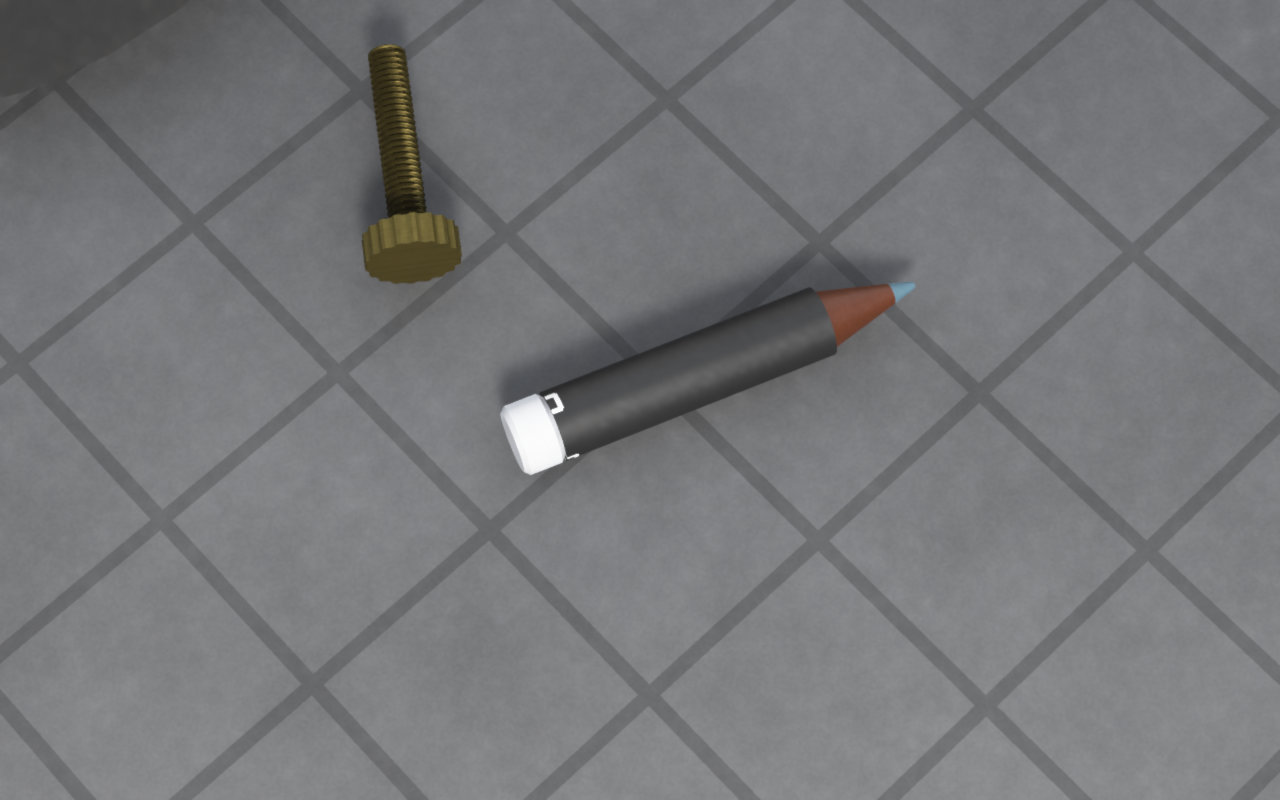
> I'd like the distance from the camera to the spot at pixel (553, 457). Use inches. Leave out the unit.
18.7
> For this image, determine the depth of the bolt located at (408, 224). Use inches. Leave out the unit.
19.0
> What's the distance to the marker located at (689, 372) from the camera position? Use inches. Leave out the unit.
18.7
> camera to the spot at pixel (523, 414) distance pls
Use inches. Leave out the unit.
18.6
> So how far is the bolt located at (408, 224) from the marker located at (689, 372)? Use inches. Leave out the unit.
2.4
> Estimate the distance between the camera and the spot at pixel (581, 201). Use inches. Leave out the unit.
19.9
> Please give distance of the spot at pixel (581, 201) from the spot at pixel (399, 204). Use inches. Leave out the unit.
1.5
